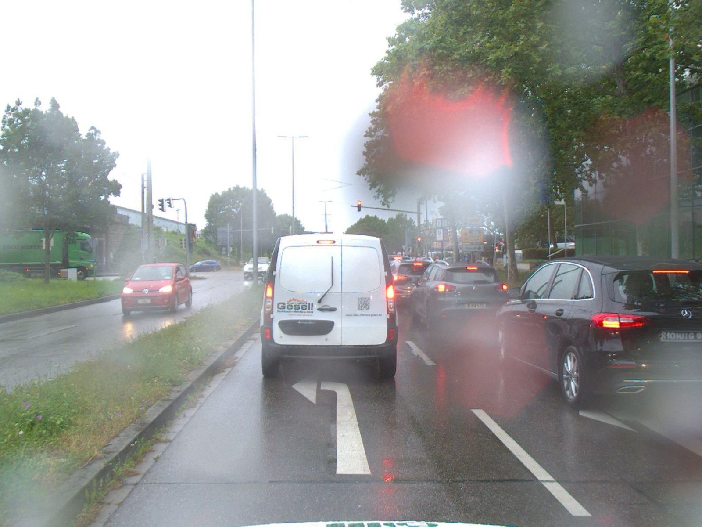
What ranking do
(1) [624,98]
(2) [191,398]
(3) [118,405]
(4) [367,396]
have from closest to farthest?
(3) [118,405] → (2) [191,398] → (4) [367,396] → (1) [624,98]

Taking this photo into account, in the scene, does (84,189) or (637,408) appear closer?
(637,408)

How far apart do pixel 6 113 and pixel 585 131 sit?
2752 centimetres

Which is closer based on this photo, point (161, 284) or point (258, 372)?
point (258, 372)

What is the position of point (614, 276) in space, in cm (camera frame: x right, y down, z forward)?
(262, 12, 707)

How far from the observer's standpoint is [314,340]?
8640mm

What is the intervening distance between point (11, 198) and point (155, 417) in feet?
107

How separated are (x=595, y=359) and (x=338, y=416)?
3.09 meters

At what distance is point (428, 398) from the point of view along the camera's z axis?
320 inches

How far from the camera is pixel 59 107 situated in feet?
113

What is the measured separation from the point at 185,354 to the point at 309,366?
1.76 m

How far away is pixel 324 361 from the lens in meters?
8.61

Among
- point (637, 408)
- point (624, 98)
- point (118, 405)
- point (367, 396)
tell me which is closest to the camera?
point (118, 405)

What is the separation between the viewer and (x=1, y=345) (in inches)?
555

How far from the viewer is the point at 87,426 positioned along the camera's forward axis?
5578mm

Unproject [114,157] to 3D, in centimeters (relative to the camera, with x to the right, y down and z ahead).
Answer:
(-1197, -514, 3573)

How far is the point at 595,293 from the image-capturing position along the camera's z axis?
7.18 m

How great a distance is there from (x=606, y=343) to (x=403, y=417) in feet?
8.85

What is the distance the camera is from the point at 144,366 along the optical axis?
26.1 ft

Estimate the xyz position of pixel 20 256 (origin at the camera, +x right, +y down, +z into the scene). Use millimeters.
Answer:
(-24774, -483, 52992)

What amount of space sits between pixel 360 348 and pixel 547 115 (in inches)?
737

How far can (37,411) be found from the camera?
5.38 m

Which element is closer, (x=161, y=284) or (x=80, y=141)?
(x=161, y=284)
